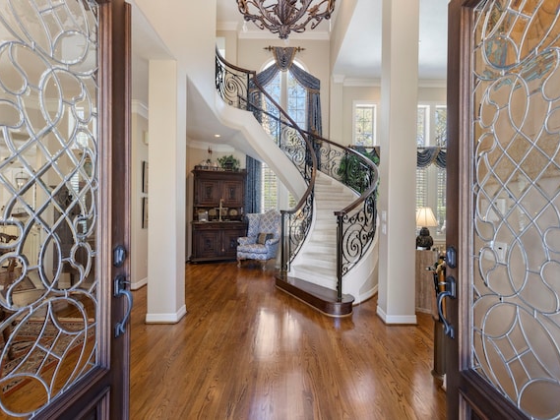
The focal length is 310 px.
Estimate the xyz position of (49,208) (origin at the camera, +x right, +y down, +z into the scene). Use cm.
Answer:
(-80, -1, 107)

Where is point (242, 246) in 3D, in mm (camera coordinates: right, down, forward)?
(-832, 809, 6904)

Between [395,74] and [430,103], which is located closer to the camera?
[395,74]

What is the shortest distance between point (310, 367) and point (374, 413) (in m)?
0.66

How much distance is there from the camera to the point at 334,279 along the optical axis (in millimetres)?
4460

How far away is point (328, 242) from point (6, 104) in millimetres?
4791

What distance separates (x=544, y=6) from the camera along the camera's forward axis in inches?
39.9

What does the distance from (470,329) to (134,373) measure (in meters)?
2.40

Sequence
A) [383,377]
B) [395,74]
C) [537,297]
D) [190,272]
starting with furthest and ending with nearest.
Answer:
[190,272], [395,74], [383,377], [537,297]

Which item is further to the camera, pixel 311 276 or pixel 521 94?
pixel 311 276

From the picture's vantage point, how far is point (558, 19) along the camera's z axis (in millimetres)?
956

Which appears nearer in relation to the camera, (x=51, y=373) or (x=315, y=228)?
(x=51, y=373)

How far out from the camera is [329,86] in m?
8.15

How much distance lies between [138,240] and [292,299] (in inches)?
106

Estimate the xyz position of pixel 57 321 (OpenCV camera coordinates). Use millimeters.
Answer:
(-796, 398, 1111)

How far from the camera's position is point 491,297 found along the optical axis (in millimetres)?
1226

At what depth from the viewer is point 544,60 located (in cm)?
102

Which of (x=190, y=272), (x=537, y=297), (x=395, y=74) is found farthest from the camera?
(x=190, y=272)

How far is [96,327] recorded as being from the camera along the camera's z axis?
3.89 ft

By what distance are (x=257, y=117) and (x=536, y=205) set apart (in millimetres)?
6416

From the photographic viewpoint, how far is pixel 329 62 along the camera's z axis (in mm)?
8184

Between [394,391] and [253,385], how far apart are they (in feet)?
3.32

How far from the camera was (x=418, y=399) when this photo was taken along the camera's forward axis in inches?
83.6
